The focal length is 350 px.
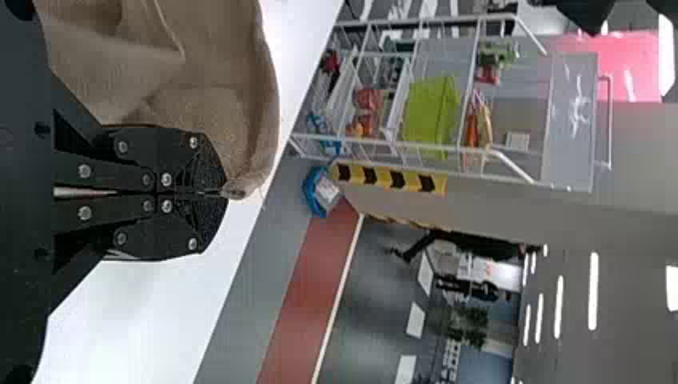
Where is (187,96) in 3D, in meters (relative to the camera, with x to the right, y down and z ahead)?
(-0.132, -0.079, 0.292)

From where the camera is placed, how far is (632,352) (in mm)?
3772

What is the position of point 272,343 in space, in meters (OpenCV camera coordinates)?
(-0.433, 0.923, 2.091)

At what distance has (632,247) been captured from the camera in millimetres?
2086

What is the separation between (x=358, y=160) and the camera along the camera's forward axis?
1842 mm

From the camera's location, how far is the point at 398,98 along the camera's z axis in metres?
2.07

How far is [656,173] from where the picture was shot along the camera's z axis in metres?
1.75

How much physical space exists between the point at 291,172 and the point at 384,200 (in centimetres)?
87.1

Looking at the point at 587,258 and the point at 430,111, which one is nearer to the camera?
the point at 430,111

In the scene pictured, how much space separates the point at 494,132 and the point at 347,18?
1.23 meters

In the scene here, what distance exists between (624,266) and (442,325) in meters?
7.43

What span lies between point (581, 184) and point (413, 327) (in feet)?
19.38

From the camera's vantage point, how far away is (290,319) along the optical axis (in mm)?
2260

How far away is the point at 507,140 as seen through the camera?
2.07 metres

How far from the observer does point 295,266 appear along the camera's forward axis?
2.23 m

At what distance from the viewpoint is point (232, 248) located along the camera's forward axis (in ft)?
1.40

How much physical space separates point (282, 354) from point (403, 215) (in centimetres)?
132.2

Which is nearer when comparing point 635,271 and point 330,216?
point 330,216

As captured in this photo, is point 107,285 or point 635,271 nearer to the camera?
point 107,285

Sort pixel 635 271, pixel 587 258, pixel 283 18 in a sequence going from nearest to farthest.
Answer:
pixel 283 18
pixel 635 271
pixel 587 258

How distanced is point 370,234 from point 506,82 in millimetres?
1928

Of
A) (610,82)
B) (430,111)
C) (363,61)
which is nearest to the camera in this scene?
(430,111)

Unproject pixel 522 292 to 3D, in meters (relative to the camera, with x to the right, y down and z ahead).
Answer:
(5.651, 3.224, 10.967)
